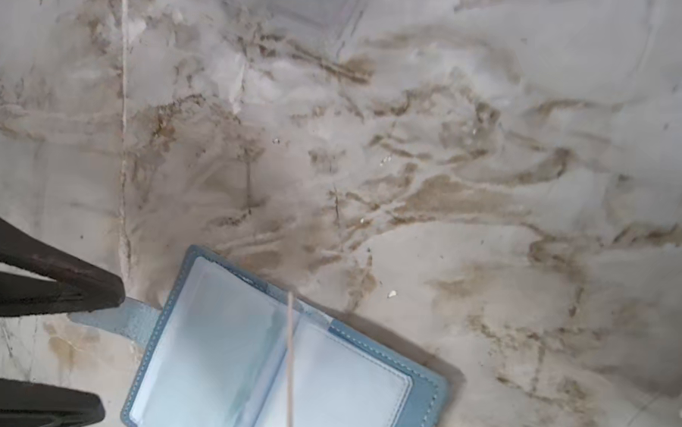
Q: distance camera the surface at (x=68, y=395)
No need to be exact.
A: About 145 millimetres
Q: Distance between the surface at (x=584, y=35) and the surface at (x=377, y=196) please
No need to be exact.
A: About 98 millimetres
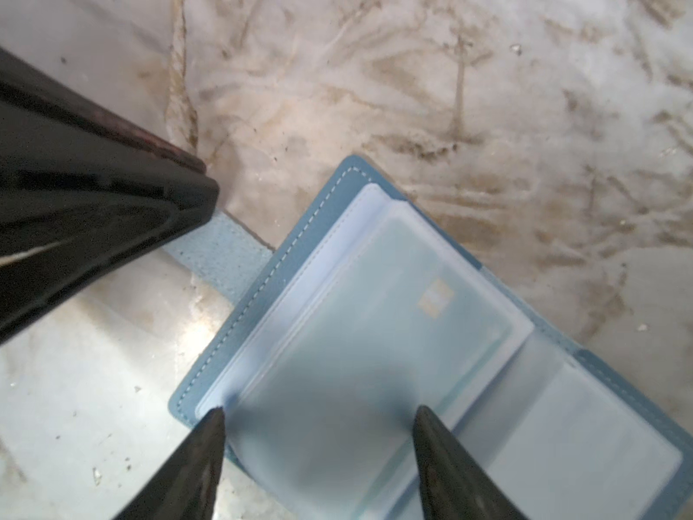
Q: distance camera the surface at (x=393, y=196)
No need to be exact.
A: About 100 millimetres
Q: Distance between the surface at (x=343, y=108) and the pale teal card at (x=401, y=306) please
No need to be exact.
A: About 65 millimetres
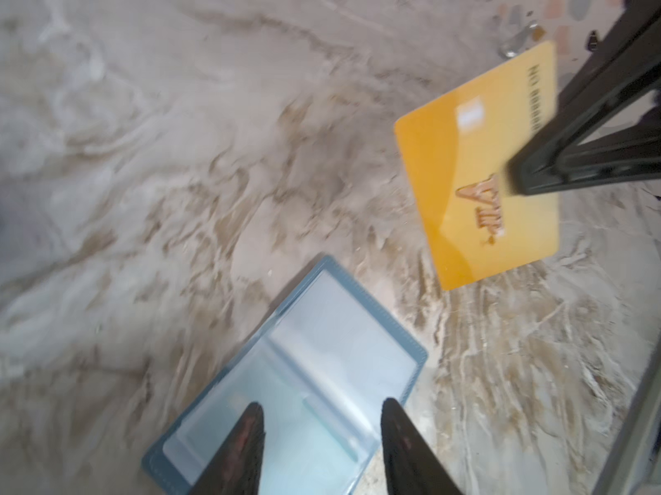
Q: distance camera the yellow credit card at (x=475, y=180)
No need to be exact.
A: About 117 millimetres
Q: Distance between the surface at (x=655, y=69) and the surface at (x=205, y=27) please
No need to be exact.
A: About 318 millimetres
